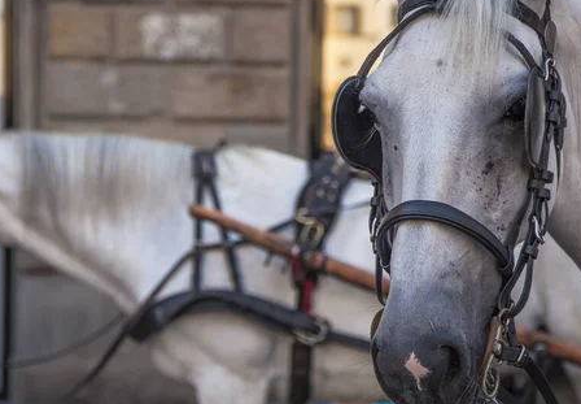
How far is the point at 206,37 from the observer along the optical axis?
675 centimetres

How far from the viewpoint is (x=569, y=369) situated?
3.37 meters

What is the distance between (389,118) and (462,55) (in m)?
0.15

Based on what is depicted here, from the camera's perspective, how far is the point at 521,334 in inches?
129

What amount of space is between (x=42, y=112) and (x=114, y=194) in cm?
293

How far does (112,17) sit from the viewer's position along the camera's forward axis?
263 inches

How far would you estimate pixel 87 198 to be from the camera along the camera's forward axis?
389 centimetres

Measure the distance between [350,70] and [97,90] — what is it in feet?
5.44

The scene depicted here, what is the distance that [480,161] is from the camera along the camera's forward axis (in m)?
1.69

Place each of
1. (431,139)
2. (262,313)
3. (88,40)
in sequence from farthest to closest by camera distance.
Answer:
(88,40) > (262,313) > (431,139)

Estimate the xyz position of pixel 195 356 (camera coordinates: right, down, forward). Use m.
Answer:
(-0.32, 0.51, 3.69)

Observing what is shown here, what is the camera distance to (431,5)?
1790 millimetres

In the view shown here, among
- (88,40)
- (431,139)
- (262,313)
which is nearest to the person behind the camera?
(431,139)

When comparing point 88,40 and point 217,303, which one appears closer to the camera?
point 217,303

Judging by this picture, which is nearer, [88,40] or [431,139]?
[431,139]

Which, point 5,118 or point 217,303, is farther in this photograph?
point 5,118

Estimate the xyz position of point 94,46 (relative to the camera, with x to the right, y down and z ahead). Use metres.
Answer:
(-1.17, -0.92, 6.65)

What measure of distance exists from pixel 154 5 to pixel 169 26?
5.9 inches

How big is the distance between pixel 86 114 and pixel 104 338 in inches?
52.3

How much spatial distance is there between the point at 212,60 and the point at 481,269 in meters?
5.26

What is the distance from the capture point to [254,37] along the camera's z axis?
6804mm

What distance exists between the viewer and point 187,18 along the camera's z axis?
6712 mm

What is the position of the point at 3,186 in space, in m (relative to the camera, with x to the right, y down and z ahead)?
(-1.01, -0.05, 3.91)
